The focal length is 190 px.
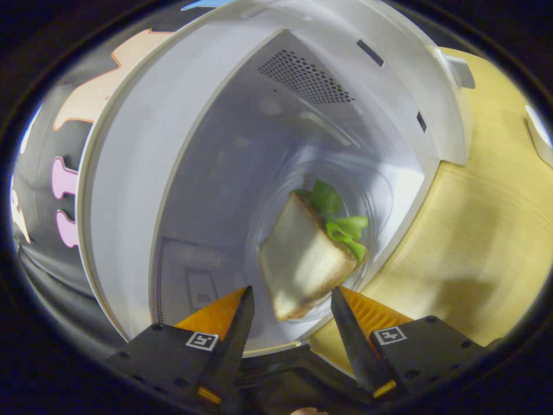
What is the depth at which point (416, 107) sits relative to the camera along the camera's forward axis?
0.305ft

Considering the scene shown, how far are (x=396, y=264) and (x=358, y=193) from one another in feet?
0.341

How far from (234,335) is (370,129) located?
0.192 meters

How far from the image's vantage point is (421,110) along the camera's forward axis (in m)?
0.094

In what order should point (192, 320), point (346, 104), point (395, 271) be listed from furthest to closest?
point (395, 271) > point (346, 104) > point (192, 320)

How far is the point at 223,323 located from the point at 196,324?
0.055 ft

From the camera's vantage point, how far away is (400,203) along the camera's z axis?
151mm

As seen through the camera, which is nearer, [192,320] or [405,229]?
[192,320]

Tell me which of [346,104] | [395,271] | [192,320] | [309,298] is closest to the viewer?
[192,320]

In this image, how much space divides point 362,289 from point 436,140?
0.667 feet

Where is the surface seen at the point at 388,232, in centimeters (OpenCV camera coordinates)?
(10.7, 2.7, 15.2)

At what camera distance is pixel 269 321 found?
0.187 m

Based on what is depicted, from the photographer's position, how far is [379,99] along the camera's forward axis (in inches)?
3.40

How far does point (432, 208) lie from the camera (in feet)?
0.506

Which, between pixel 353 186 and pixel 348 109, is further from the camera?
pixel 353 186

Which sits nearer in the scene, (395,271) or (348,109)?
(348,109)

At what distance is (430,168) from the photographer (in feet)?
0.451

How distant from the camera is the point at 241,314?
0.098 meters

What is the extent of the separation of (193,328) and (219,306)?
0.032m

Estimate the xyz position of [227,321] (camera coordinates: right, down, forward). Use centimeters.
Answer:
(-3.1, 7.6, 8.7)

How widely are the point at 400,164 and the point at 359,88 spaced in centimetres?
10.7

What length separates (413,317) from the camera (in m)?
0.125

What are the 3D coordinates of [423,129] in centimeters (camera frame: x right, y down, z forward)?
(12.8, -8.0, 11.0)
